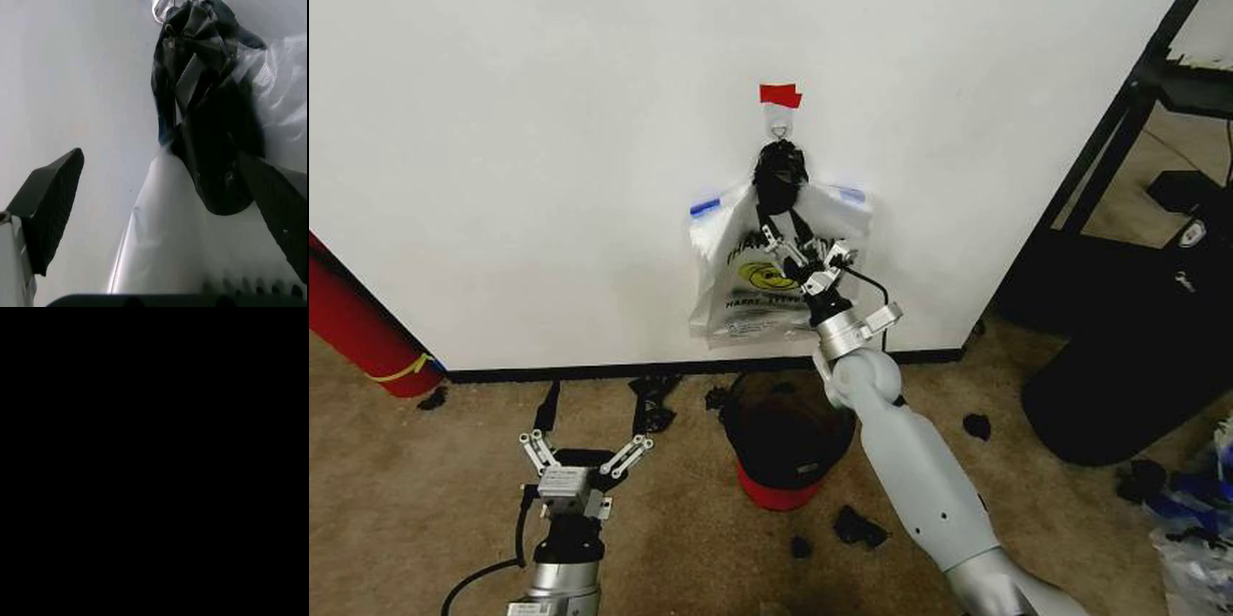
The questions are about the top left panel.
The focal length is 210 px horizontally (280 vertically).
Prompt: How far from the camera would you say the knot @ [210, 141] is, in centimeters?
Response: Maybe 14.7 cm.

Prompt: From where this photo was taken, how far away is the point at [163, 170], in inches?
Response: Looks like 7.0 in.

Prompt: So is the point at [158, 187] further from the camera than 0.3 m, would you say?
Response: no

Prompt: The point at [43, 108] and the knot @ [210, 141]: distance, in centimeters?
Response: Estimated: 31.4 cm.

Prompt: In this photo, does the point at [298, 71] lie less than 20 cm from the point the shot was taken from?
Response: yes

